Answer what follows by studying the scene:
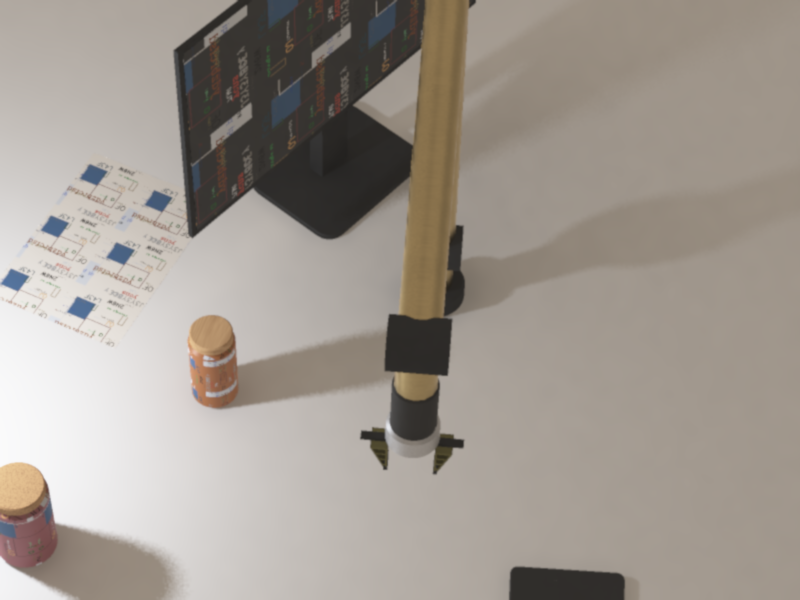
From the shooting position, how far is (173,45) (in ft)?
12.292

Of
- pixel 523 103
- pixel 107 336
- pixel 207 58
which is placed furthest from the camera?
pixel 523 103

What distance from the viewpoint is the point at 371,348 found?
11.174 feet

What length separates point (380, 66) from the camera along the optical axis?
3.505 metres

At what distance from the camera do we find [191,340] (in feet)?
10.626

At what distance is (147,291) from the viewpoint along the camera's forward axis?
345.9 cm

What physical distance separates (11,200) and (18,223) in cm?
4.5

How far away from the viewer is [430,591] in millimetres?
3172

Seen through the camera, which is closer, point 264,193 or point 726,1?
point 264,193

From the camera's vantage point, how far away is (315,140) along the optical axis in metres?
3.527

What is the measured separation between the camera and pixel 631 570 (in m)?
3.196

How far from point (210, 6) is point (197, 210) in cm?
58.7

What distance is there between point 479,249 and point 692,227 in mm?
316

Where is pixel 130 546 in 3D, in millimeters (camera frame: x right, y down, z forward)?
(-356, 326, 3204)

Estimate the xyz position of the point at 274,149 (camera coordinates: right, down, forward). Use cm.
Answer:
(-17.6, -21.1, 339.4)

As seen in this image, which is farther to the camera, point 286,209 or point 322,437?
point 286,209

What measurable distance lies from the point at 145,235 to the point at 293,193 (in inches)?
8.89

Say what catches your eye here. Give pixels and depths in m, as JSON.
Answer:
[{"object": "monitor", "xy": [293, 108], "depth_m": 3.370}]
